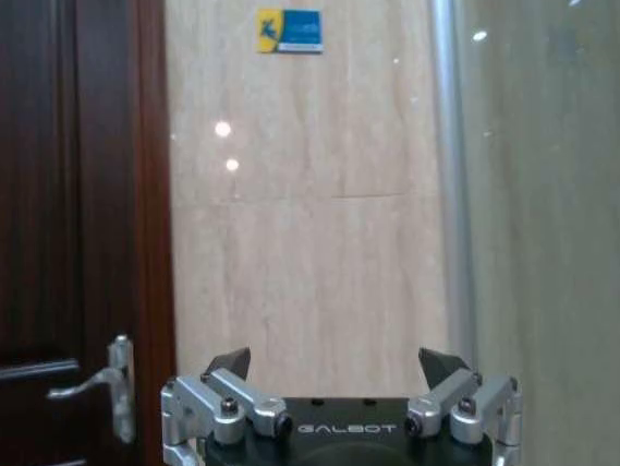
[request] Estimate how far from the lens the point at [491, 117] is. (Unit: cm) Roughly is fine.
[reply] 72
[request] From where the camera sits, does the point at [554, 172] lie nearer than the point at [157, 10]? Return a boolean.
[reply] False
[request] Compute the depth of the point at [472, 461] in camera coordinates. (Unit: cm) Roughly is fine.
[reply] 13
[request] Could you work out the distance between the point at [157, 10] and the point at [531, 42]? (Unit: cm) Roughly is fine.
[reply] 76
[request] ok so the point at [531, 42] and the point at [284, 380], which one is further away from the camera in this shot
[reply] point at [531, 42]
[request] How far is the point at [505, 351] away from the point at [284, 380]? (Unit: cm) Roughly is fine.
[reply] 43
[request] what's the real distance the point at [472, 461] to the point at [554, 172]
(Unit: cm) Roughly is fine.
[reply] 81
[request] What depth does the camera see the point at [505, 351] at? (Unit: cm) Roughly is fine.
[reply] 69
